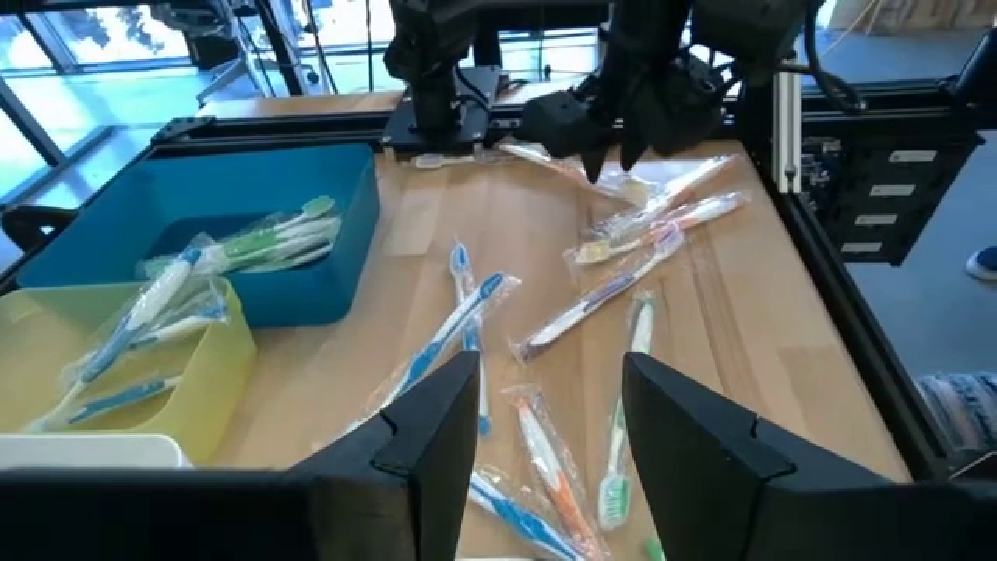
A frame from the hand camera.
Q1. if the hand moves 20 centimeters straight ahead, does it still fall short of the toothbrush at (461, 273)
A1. yep

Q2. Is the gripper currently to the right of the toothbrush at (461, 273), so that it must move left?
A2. yep

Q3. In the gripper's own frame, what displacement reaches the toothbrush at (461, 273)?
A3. 4.7 centimeters left, 8.5 centimeters down, 32.0 centimeters forward

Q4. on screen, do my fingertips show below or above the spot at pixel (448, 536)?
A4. above

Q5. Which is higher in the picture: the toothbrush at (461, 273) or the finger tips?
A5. the toothbrush at (461, 273)

